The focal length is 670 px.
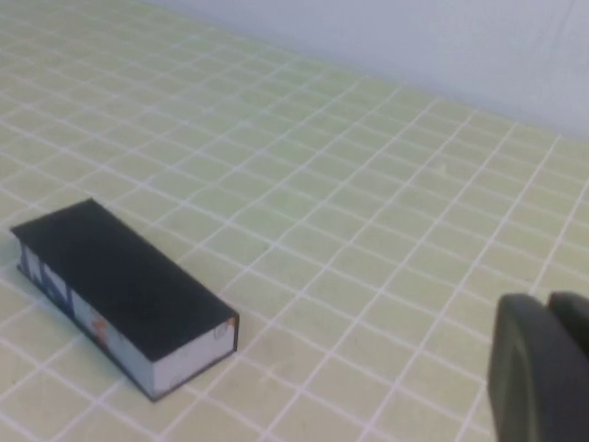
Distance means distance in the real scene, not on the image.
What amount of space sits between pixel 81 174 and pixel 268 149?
18.1cm

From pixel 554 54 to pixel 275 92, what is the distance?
0.308m

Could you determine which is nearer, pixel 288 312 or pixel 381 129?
pixel 288 312

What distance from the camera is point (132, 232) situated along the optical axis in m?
0.485

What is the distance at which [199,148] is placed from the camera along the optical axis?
0.662 metres

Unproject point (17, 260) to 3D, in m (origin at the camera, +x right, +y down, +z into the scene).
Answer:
(-0.208, 0.029, 0.504)

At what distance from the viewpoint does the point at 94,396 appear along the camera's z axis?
0.408m

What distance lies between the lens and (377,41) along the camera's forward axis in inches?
32.54

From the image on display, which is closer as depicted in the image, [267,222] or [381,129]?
[267,222]

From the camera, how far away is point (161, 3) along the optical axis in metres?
0.979

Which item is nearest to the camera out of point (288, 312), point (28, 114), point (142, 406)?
point (142, 406)

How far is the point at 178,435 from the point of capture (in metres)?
0.390

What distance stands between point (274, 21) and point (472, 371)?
59.0 centimetres

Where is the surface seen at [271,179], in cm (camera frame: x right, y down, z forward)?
(-2.1, -3.9, 62.6)

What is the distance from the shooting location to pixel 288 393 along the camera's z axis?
1.384 ft

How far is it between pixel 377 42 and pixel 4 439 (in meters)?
0.623

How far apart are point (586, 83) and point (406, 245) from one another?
0.321 metres

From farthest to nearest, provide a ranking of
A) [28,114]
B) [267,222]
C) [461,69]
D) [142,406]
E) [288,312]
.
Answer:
[461,69]
[28,114]
[267,222]
[288,312]
[142,406]

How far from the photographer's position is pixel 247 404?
41.2cm

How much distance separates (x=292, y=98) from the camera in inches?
30.39

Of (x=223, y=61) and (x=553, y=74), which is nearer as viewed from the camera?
(x=553, y=74)

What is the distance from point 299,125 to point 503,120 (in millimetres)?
238

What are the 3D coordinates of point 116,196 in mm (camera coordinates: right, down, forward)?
(-155, -22, 584)
